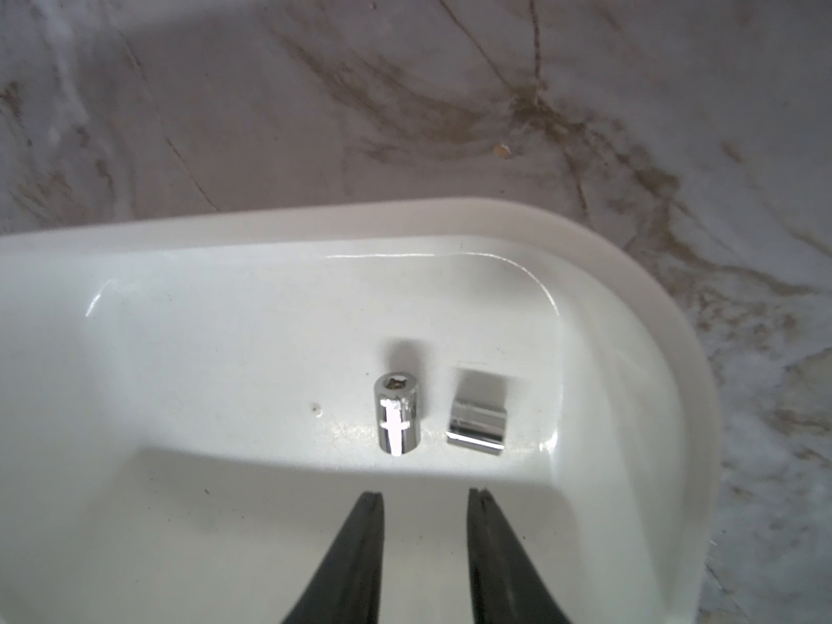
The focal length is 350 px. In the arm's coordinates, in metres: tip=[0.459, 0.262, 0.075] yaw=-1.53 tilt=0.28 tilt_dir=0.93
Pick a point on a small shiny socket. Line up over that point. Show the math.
Small shiny socket: at (398, 421)
Going straight down, the gripper lands at: (457, 404)
Gap right in the image ≈ -0.025 m
Gap up in the image ≈ -0.008 m
Image right, in the arm's axes = (cos(yaw), sin(yaw)) = (cos(-1.53), sin(-1.53)) = (0.041, -0.999)
Image up, in the arm's axes = (-sin(yaw), cos(yaw)) = (0.999, 0.041)
Move = gap right × image right + gap up × image up = -0.025 × (0.041, -0.999) + (-0.008) × (0.999, 0.041) = (-0.009, 0.025) m
Target = tip + move = (0.459, 0.262) + (-0.009, 0.025) = (0.450, 0.287) m
Length of the move = √((-0.009)² + 0.025²) = 0.027 m
Lined up to begin with (within 0.02 m)? 0.027 ≥ 0.02, so no
